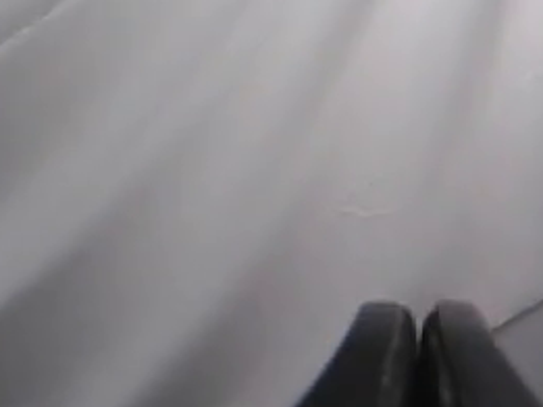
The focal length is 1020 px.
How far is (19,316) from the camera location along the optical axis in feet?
4.662

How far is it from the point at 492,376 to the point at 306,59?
117.8 centimetres

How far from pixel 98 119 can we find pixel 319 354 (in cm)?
41.7

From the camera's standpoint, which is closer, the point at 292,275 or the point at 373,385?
the point at 373,385

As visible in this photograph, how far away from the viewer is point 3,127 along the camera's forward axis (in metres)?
1.398

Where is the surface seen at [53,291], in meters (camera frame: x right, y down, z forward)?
(-0.281, 0.114, 1.403)

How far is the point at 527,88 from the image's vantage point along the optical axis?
1.182m

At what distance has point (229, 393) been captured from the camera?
136.9 cm

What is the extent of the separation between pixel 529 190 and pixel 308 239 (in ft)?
0.937

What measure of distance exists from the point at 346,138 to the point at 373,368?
1173 millimetres

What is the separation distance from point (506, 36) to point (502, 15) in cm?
2.5

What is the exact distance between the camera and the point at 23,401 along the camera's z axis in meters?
1.472

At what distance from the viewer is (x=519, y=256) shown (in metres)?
1.226

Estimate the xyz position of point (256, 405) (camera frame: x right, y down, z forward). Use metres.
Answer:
(-0.017, 0.262, 1.363)

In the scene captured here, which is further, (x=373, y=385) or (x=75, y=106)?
(x=75, y=106)

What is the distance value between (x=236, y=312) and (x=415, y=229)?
25.9 cm

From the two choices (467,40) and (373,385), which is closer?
(373,385)

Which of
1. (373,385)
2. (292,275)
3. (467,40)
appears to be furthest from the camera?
(292,275)

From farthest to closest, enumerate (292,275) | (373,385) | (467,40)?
(292,275) → (467,40) → (373,385)

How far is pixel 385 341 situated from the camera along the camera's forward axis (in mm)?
105

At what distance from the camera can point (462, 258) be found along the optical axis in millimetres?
1248

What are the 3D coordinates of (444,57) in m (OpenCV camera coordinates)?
(0.206, -0.176, 1.208)

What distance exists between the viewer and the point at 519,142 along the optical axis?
1198 mm
